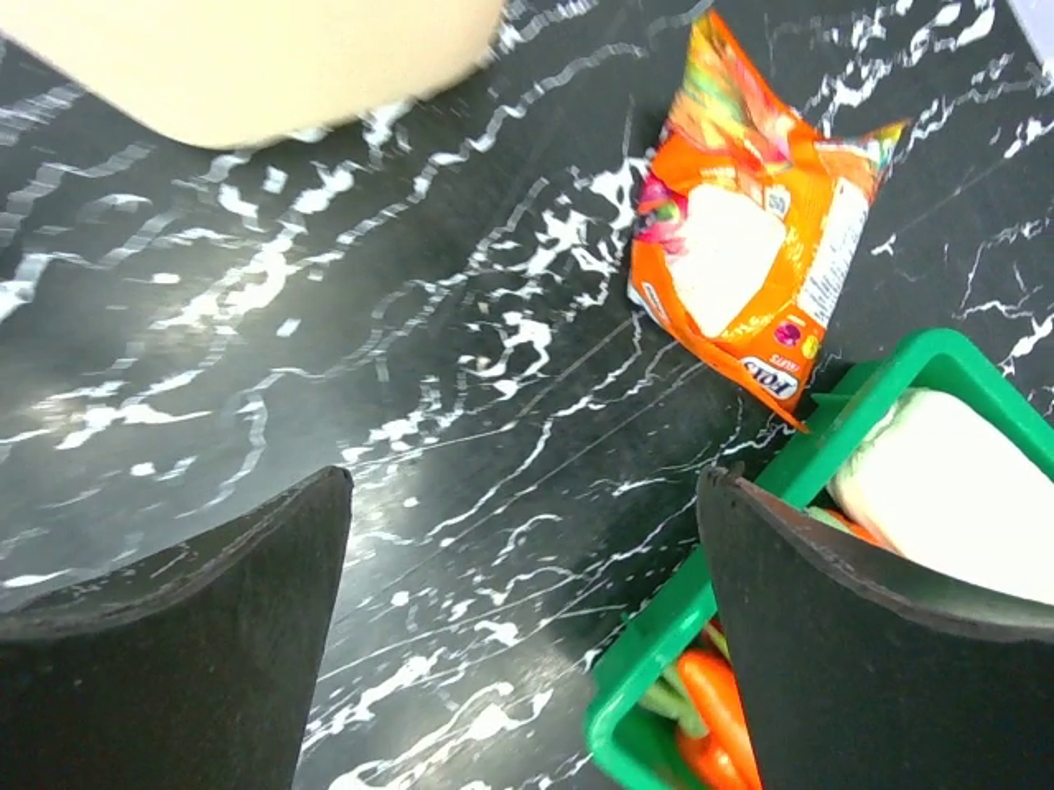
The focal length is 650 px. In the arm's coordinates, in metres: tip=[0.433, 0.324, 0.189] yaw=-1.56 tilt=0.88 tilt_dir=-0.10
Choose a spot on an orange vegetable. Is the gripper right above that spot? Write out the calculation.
Orange vegetable: at (708, 678)
Going straight down, the gripper lands at: (486, 440)
Error right in the image: about 0.090 m
Error up in the image: about -0.099 m
Image right, in the arm's axes = (cos(yaw), sin(yaw)) = (cos(-1.56), sin(-1.56)) = (0.011, -1.000)
Image up, in the arm's axes = (-sin(yaw), cos(yaw)) = (1.000, 0.011)
Move = error right * image right + error up * image up = 0.090 * (0.011, -1.000) + (-0.099) * (1.000, 0.011) = (-0.098, -0.091) m
Goal = tip + move = (0.433, 0.324) + (-0.098, -0.091) = (0.335, 0.233) m
Distance to move = sqrt((-0.098)^2 + (-0.091)^2) = 0.134 m
Lined up (within 0.02 m)? 0.134 >= 0.02, so no
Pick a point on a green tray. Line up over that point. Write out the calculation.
Green tray: at (628, 739)
Going straight down, the gripper lands at: (486, 440)
Error right in the image: about 0.060 m
Error up in the image: about -0.133 m
Image right, in the arm's axes = (cos(yaw), sin(yaw)) = (cos(-1.56), sin(-1.56)) = (0.011, -1.000)
Image up, in the arm's axes = (-sin(yaw), cos(yaw)) = (1.000, 0.011)
Move = error right * image right + error up * image up = 0.060 * (0.011, -1.000) + (-0.133) * (1.000, 0.011) = (-0.132, -0.061) m
Goal = tip + move = (0.433, 0.324) + (-0.132, -0.061) = (0.301, 0.263) m
Distance to move = sqrt((-0.132)^2 + (-0.061)^2) = 0.145 m
Lined up to begin with (within 0.02 m)? 0.145 >= 0.02, so no
